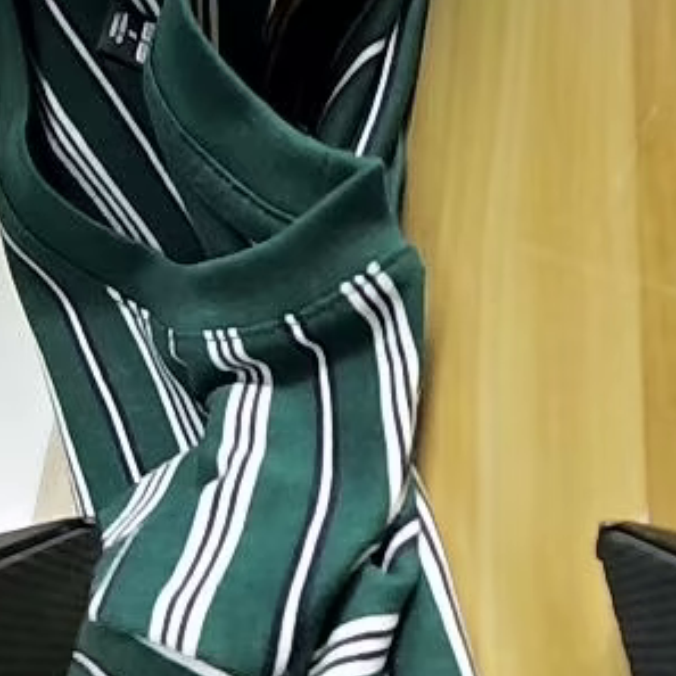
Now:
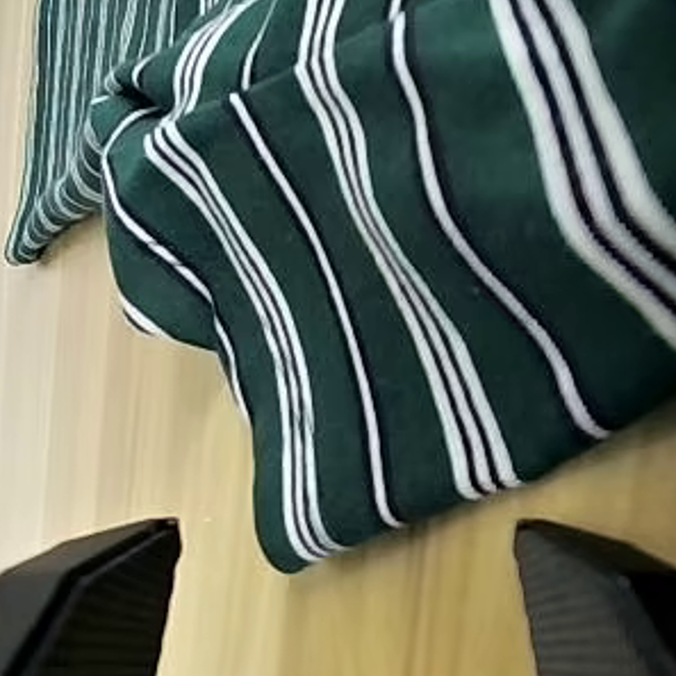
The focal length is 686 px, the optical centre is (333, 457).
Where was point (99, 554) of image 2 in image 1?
on the gripper
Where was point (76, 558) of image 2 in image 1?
on the gripper
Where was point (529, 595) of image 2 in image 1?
on the gripper
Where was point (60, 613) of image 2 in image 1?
on the gripper
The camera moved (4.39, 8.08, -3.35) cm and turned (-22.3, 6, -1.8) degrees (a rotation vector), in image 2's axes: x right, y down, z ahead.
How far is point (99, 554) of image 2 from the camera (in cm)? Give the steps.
Match in image 1: it moves with the camera, so can't triangulate
Estimated depth ≈ 7.7 cm
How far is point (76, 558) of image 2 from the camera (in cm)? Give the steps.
Match in image 1: it moves with the camera, so can't triangulate
Estimated depth ≈ 7.7 cm
